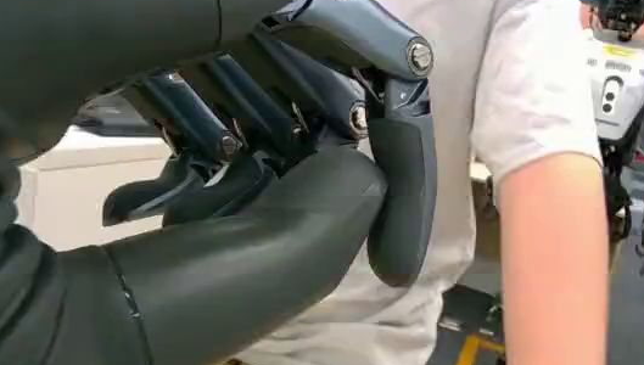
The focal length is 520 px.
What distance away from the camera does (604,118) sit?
165.4cm

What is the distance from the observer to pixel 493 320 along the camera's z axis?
8.334 feet

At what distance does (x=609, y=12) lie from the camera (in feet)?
5.54

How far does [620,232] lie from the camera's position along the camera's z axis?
1.75 metres

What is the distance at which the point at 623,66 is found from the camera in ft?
5.29

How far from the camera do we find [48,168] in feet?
1.37

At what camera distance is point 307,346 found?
55.1 cm
